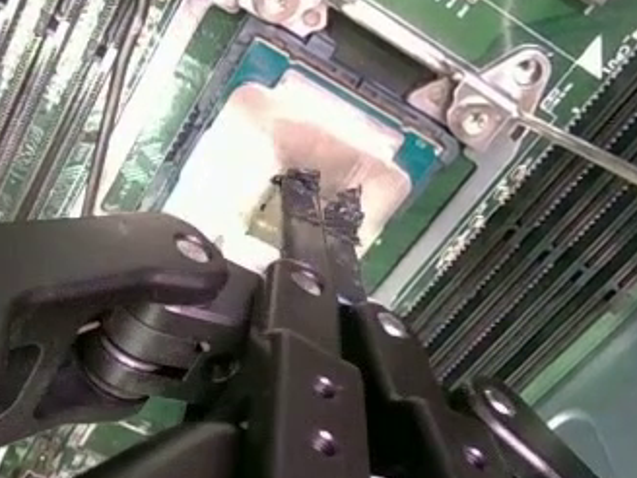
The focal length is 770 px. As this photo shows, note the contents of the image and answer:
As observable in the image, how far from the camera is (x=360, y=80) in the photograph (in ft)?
0.514

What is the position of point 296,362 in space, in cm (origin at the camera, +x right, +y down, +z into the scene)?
(-0.3, 1.5, 9.4)

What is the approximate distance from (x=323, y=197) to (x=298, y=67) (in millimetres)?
27

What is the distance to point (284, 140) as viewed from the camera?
15.6 centimetres

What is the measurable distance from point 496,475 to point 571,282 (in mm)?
99

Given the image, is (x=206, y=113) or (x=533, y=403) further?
(x=533, y=403)

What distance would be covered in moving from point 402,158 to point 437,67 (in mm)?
21

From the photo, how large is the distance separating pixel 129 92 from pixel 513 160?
8.2 centimetres

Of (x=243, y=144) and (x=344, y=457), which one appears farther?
(x=243, y=144)

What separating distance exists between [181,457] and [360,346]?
0.046 metres

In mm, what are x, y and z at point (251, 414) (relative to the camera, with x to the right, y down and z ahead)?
(-8, 20, 87)

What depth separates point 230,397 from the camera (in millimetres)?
103

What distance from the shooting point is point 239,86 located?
150 millimetres

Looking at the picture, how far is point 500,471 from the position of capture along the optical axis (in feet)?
0.314

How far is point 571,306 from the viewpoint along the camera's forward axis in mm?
188

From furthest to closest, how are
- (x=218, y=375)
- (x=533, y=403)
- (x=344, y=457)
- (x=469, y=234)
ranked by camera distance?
(x=533, y=403) → (x=469, y=234) → (x=218, y=375) → (x=344, y=457)

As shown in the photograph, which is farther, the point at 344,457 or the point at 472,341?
the point at 472,341

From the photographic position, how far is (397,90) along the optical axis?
16.1 cm

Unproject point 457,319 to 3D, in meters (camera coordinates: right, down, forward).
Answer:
(0.033, 0.020, 0.189)

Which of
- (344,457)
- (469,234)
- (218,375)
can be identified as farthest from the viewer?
(469,234)

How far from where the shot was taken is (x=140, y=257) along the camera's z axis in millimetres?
103

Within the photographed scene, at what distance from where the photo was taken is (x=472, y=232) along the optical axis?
180 millimetres

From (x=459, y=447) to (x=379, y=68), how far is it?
8.6 centimetres
